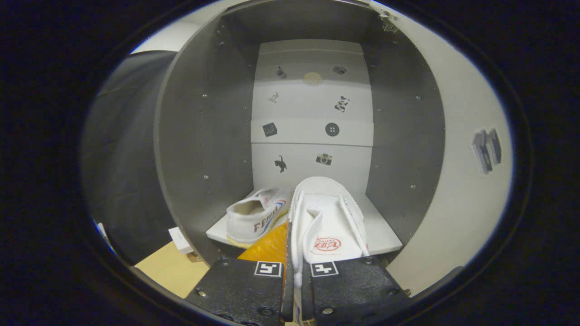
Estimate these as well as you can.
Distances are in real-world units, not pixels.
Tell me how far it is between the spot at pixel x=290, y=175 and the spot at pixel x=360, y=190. 6.3 inches
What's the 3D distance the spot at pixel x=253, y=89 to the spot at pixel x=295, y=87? 3.7 inches
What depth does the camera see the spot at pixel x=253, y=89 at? 10.8 inches
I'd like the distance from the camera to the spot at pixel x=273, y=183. 12.6 inches
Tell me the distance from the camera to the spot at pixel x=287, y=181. 12.4 inches
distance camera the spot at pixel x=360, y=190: 12.0 inches
